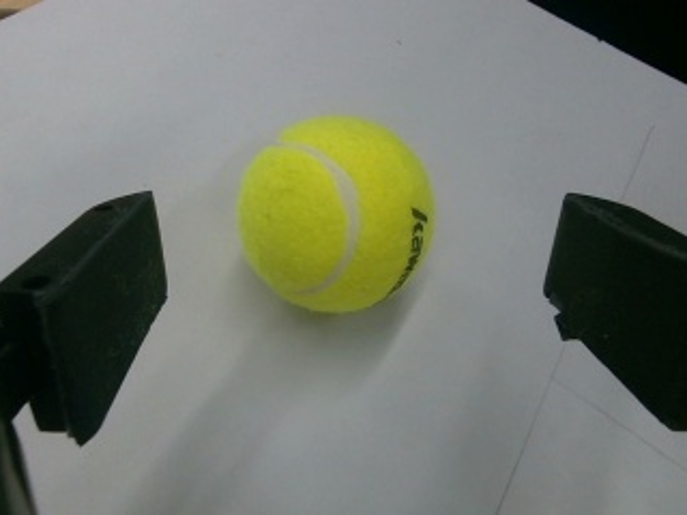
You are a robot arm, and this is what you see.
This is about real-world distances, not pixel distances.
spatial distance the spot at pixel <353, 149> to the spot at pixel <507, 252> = 110 mm
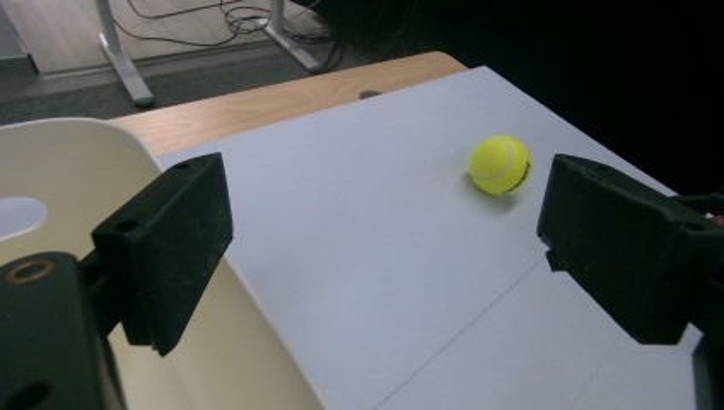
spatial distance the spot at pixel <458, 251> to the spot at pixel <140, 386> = 275 mm
